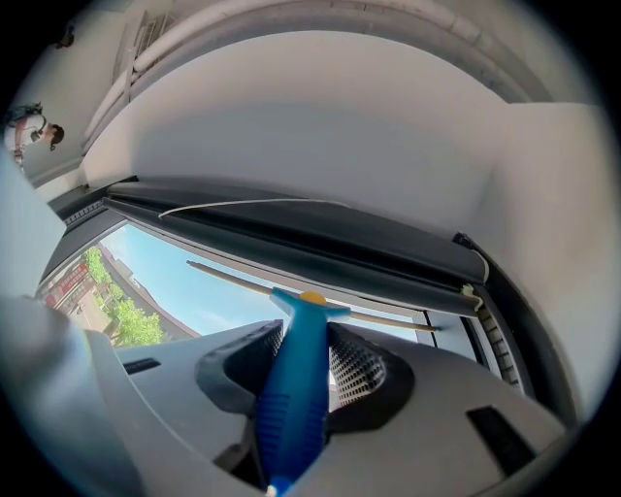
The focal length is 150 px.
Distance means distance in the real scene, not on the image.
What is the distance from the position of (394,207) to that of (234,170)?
25.7 cm

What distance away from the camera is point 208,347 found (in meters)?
0.052

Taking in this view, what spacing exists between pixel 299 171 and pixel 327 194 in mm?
52

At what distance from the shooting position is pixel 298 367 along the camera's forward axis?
2.70 inches

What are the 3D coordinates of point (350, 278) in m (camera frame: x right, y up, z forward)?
(0.033, -0.022, 0.111)

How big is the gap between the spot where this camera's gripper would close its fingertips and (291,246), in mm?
59

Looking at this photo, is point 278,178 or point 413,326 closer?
point 413,326

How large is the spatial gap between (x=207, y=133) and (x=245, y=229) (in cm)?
21.7

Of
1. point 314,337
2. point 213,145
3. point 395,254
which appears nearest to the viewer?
point 314,337

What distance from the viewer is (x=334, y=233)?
125 millimetres

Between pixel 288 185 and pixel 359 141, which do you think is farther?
pixel 288 185

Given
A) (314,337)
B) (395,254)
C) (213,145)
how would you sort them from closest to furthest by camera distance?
(314,337) < (395,254) < (213,145)

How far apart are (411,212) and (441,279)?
0.113m

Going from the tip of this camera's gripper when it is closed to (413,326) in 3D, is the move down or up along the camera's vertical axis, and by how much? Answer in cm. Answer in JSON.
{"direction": "down", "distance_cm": 3.5}

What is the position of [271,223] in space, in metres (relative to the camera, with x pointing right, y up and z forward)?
(-0.033, 0.024, 0.127)

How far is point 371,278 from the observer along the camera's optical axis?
0.363 ft

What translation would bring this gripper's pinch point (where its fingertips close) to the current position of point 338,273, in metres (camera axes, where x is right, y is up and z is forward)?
(0.030, 0.035, 0.007)

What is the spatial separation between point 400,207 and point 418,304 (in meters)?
0.143

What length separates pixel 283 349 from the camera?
7.9cm

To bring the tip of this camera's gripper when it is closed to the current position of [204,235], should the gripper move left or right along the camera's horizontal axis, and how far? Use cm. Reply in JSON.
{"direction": "left", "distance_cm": 9.5}

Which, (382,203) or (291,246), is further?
(382,203)

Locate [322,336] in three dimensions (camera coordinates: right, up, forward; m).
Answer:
(0.009, -0.058, 0.091)

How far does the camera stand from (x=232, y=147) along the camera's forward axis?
0.188 m

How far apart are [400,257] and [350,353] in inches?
3.54

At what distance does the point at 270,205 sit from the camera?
0.139 meters

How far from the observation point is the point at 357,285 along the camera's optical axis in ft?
0.357

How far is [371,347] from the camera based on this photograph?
6.1cm
